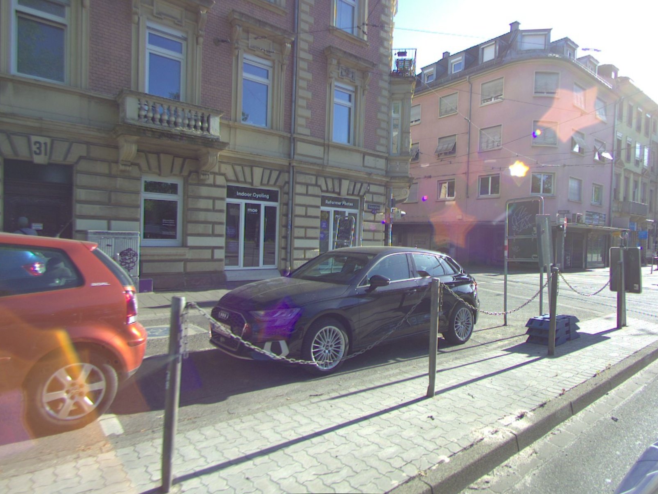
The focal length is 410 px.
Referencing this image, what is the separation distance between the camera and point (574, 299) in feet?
35.0

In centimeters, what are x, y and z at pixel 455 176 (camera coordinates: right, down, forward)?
(929, -499, 2989)

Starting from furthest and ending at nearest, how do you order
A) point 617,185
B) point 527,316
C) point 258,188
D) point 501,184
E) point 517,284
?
1. point 617,185
2. point 501,184
3. point 517,284
4. point 258,188
5. point 527,316

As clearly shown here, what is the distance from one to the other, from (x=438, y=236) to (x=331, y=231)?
59.8ft

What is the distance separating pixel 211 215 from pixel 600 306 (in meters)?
10.4

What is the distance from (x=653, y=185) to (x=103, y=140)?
4499 centimetres

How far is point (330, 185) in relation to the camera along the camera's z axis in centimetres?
1431

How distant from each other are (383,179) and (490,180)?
55.7 feet

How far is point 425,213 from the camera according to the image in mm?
31965

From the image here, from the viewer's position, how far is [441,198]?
101 ft

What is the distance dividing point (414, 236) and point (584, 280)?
667 inches

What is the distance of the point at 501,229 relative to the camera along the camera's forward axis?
97.9 ft

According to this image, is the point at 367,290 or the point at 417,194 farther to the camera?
the point at 417,194

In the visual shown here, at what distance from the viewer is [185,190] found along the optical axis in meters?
11.6

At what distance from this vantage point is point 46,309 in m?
3.09

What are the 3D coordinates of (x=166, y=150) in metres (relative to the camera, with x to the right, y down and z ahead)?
(-4.41, -2.52, 11.16)

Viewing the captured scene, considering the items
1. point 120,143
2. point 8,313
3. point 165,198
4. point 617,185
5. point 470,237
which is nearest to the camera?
point 8,313

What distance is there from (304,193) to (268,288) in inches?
359

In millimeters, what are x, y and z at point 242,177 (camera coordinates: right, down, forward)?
(-2620, -2038, 12440)

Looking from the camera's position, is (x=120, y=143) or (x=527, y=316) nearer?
(x=527, y=316)

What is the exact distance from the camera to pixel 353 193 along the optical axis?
15043 millimetres

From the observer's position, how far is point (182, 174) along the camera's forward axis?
37.6 feet

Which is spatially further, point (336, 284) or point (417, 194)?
point (417, 194)
